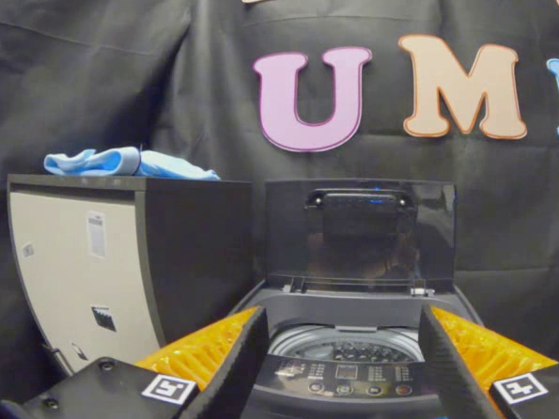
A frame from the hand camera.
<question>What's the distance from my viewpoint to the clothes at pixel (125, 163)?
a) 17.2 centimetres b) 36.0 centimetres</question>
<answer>b) 36.0 centimetres</answer>
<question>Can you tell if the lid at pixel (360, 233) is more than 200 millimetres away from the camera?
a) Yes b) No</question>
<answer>a) Yes</answer>
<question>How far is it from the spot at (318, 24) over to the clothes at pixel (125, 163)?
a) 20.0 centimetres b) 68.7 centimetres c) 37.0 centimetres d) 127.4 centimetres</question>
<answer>b) 68.7 centimetres</answer>
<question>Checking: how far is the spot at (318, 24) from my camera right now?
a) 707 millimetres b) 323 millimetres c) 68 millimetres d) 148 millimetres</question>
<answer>a) 707 millimetres</answer>
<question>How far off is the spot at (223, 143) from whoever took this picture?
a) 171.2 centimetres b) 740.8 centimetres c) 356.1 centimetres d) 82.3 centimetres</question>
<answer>d) 82.3 centimetres</answer>
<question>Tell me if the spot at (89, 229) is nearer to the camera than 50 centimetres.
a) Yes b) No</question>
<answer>a) Yes</answer>
